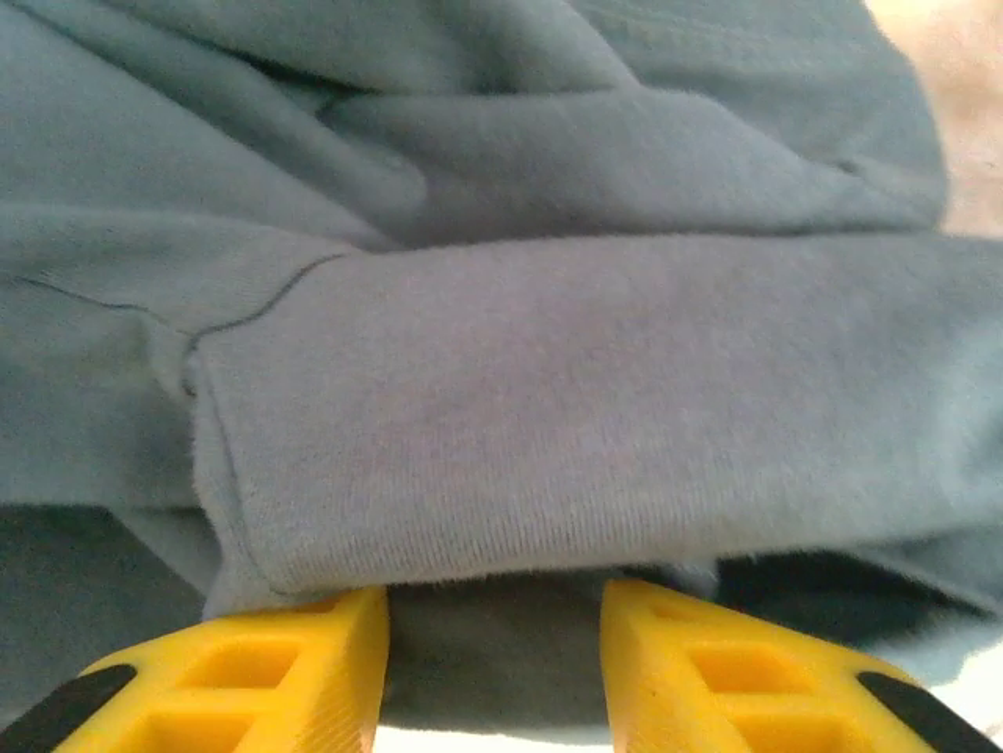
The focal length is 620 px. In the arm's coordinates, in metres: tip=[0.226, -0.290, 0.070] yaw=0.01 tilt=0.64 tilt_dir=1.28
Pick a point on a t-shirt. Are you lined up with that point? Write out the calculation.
T-shirt: pixel (549, 394)
Spot straight below the gripper: (491, 602)
Error right in the image ≈ 0.000 m
Error up in the image ≈ 0.030 m
Image right, in the arm's axes = (cos(yaw), sin(yaw)) = (cos(0.01), sin(0.01)) = (1.000, 0.010)
Image up, in the arm's axes = (-sin(yaw), cos(yaw)) = (-0.010, 1.000)
Move = error right × image right + error up × image up = 0.000 × (1.000, 0.010) + 0.030 × (-0.010, 1.000) = (0.000, 0.030) m
Target = tip + move = (0.226, -0.290) + (0.000, 0.030) = (0.226, -0.260) m
Length of the move = √(0.000² + 0.030²) = 0.030 m
Lined up (within 0.02 m)? 0.030 ≥ 0.02, so no
